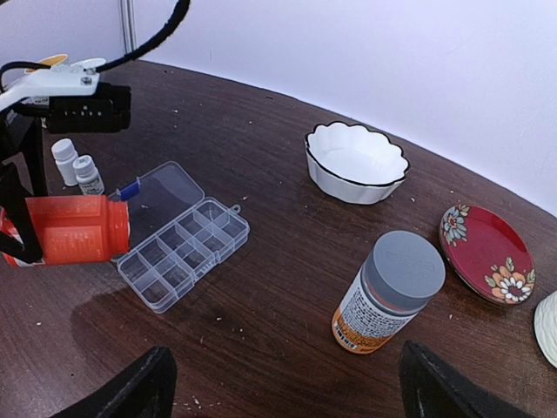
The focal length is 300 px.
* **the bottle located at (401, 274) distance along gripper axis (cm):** 7.1
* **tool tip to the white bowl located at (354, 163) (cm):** 35.1
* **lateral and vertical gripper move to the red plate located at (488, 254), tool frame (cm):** 26.2 to the right, 9.5 down
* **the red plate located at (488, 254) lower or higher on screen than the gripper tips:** higher
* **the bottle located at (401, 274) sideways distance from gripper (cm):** 6.9 to the right
